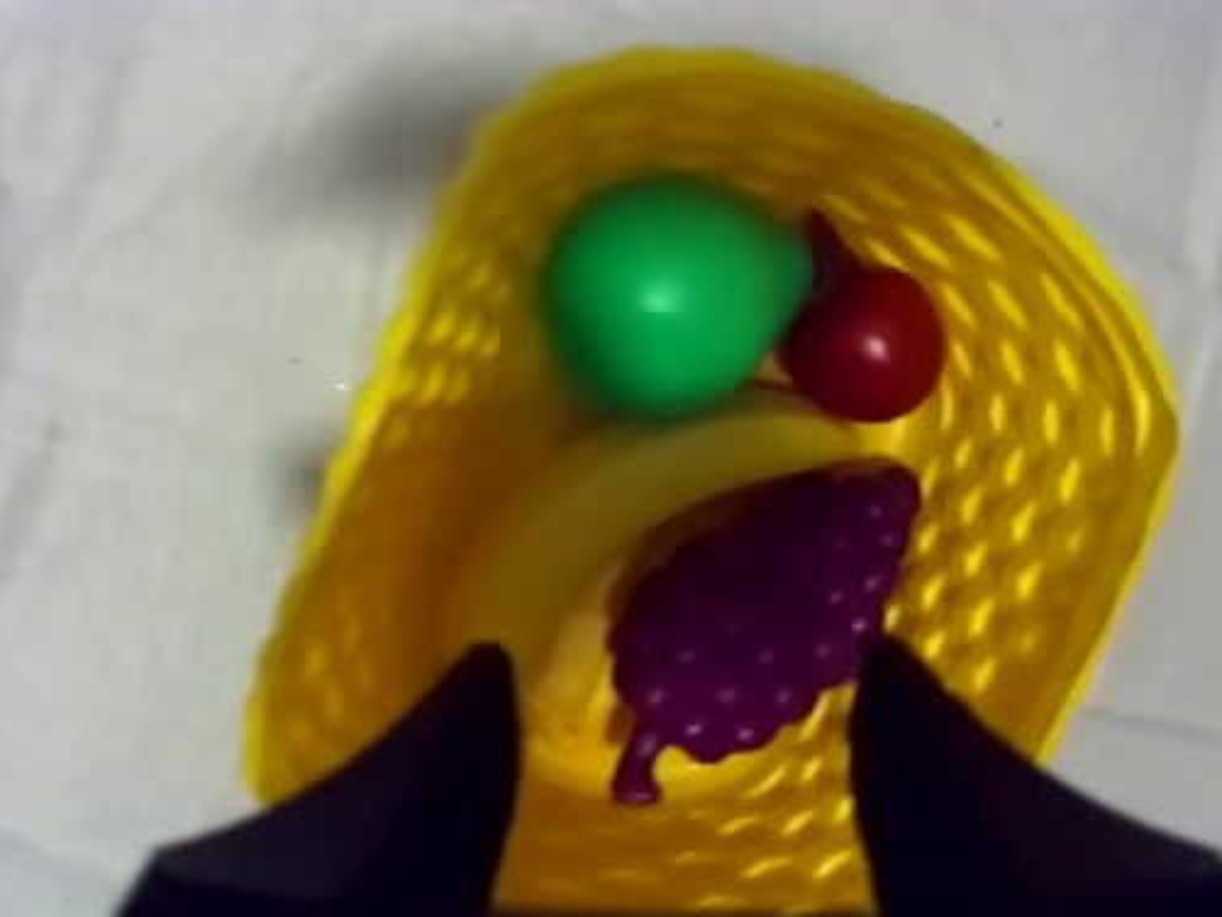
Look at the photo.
Operator: If the photo were rotated 90 degrees clockwise, which would be further right: the pear or the banana?
Robot: The pear.
Operator: Turned a quarter turn counterclockwise, would the pear sit above the small red fruit @ (864, 345) in the picture?
Robot: No.
Operator: Suppose a hand passes sideways just in front of the lens, blocking the pear earlier than the small red fruit @ (864, 345). From which side, left or right, did it enter?
Robot: Left.
Operator: Pulling the yellow basket @ (1093, 464) to centre it in the picture: is the trailing edge its left or right side?
Robot: Right.
